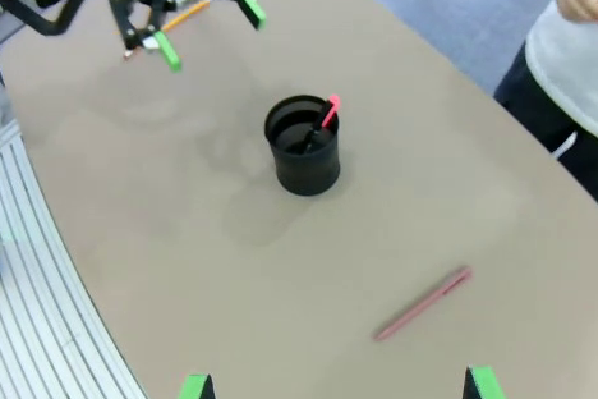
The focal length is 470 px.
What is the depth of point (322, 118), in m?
0.516
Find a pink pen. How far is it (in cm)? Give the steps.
Position in the image: (461, 276)
Endpoints: (374, 339), (469, 270)
Span in the image = √((469 − 374)² + (339 − 270)²) = 117 px
True span ≈ 13.9 cm
Distance from the camera = focal length × true span / span in the image = 470 × 13.9 / 117 = 55.8 cm
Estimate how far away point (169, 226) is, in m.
0.571
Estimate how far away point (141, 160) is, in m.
0.606
